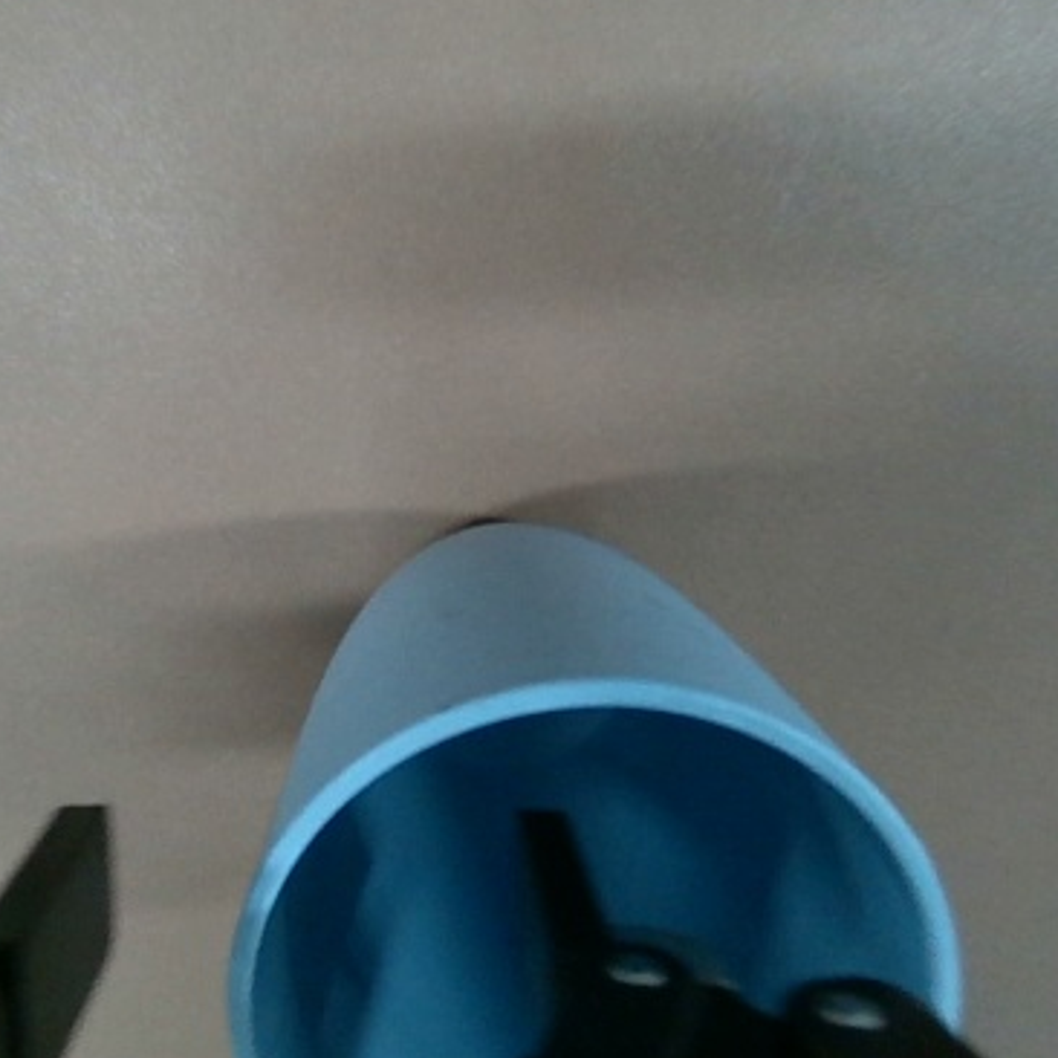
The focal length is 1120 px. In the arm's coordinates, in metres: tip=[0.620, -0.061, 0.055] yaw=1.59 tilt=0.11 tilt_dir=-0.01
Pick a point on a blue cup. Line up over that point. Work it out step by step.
Blue cup: at (521, 672)
Going straight down, the gripper lands at: (308, 907)
Error right in the picture ≈ 0.026 m
Error up in the picture ≈ 0.050 m
Picture right, in the arm's axes = (cos(yaw), sin(yaw)) = (cos(1.59), sin(1.59)) = (-0.019, 1.000)
Picture up, in the arm's axes = (-sin(yaw), cos(yaw)) = (-1.000, -0.019)
Move = error right * picture right + error up * picture up = 0.026 * (-0.019, 1.000) + 0.050 * (-1.000, -0.019) = (-0.050, 0.025) m
Target = tip + move = (0.620, -0.061) + (-0.050, 0.025) = (0.570, -0.036) m
Length of the move = sqrt((-0.050)^2 + 0.025^2) = 0.056 m
Lined up before moving (within 0.02 m)? 0.056 >= 0.02, so no
